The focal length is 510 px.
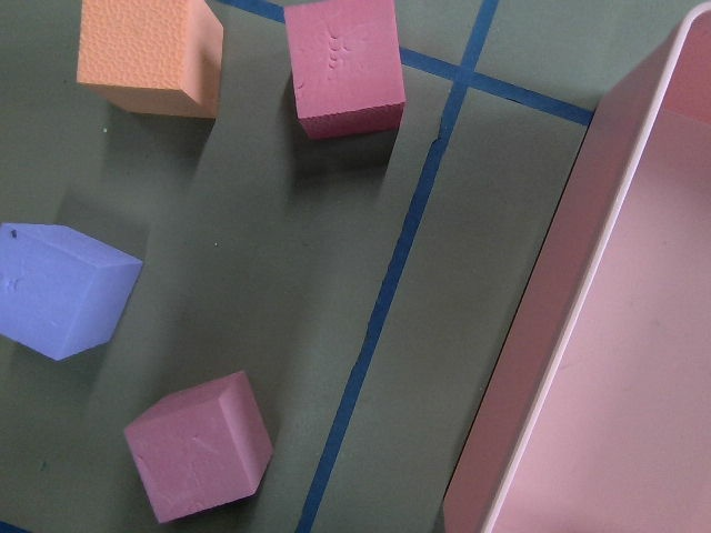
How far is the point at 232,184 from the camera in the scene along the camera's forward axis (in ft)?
1.123

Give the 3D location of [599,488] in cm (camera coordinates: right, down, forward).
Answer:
(16.2, 14.9, 34.2)

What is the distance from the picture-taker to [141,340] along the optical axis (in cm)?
34.9

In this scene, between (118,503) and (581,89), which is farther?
(118,503)

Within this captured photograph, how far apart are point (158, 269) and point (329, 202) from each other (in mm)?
124

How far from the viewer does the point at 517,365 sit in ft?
0.953

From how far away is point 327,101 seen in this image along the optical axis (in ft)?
0.925

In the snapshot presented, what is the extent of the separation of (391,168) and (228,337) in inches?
6.19

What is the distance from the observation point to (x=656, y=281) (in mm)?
335

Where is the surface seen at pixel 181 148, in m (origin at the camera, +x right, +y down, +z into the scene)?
(-0.117, -0.078, 0.342)

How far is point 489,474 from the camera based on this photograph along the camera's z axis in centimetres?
26.7

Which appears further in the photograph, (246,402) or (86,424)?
(86,424)

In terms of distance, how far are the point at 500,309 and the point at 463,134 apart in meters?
0.117

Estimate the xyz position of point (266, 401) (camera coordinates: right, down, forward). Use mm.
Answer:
(-61, 93, 348)

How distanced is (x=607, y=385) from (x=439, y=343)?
0.113 m

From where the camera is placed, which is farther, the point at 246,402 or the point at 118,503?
the point at 118,503

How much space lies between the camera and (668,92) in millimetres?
311

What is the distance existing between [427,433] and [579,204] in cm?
17.6

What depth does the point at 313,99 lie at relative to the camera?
28.2 centimetres

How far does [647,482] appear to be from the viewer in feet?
1.117

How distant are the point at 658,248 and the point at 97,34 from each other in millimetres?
361
